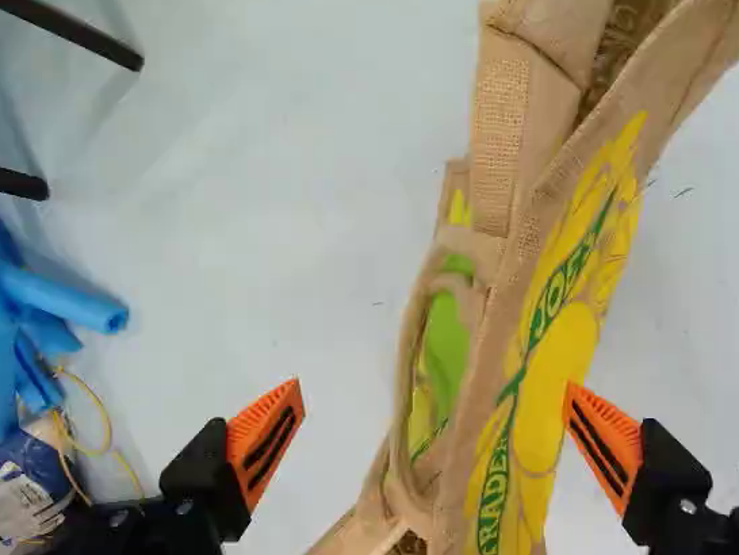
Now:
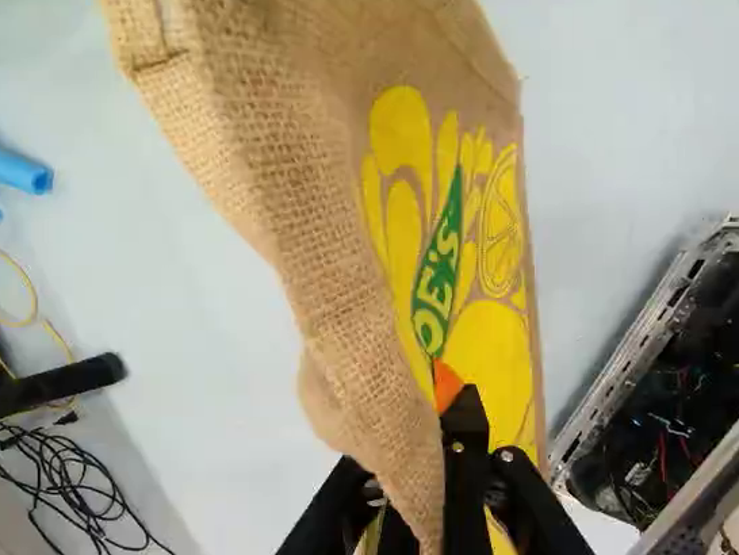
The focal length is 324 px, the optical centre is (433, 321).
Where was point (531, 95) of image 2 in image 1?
[696, 212]
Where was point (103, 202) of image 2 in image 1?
[176, 340]
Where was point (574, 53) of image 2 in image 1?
out of view
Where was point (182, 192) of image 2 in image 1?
[252, 334]
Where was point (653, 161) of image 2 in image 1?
out of view
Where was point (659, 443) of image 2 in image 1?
out of view
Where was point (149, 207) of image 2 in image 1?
[220, 348]
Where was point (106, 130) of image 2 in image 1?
[180, 269]
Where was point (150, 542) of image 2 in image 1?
out of view
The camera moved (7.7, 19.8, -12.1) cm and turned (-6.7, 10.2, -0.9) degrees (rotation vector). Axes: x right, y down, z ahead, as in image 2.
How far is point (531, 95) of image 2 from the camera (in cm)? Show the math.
Match in image 1: (696, 212)
Lens distortion: small
Without the rotation = (696, 212) rotated by (6.7, -10.2, 0.9) degrees = (622, 187)
Disparity in y = 187 - 95 = 92 px
Pixels from centre = 187 - 321 = -134 px
Depth = (focal length · move down - pixels from centre · move ahead) / disparity = (324 · 19.8 - (-134) · (-12.1)) / 92 = (6415.2 - 1621.4) / 92 = 4793.8 / 92 = 52.1 cm
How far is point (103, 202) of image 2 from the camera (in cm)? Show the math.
Match in image 1: (176, 340)
Lens distortion: too large to triangulate
Estimated depth ≈ 62.0 cm
